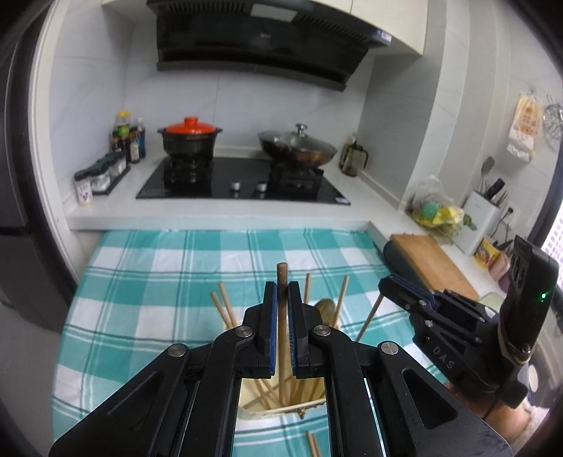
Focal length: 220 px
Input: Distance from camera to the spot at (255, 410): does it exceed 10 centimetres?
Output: yes
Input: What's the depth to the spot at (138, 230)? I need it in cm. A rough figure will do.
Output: 52 centimetres
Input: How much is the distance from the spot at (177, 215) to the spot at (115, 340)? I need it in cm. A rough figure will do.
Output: 36 centimetres
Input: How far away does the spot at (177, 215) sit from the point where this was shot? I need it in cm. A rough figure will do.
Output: 54 centimetres
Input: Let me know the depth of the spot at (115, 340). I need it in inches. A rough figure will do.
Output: 11 inches
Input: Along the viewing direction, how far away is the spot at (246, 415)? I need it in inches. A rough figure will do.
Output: 7 inches
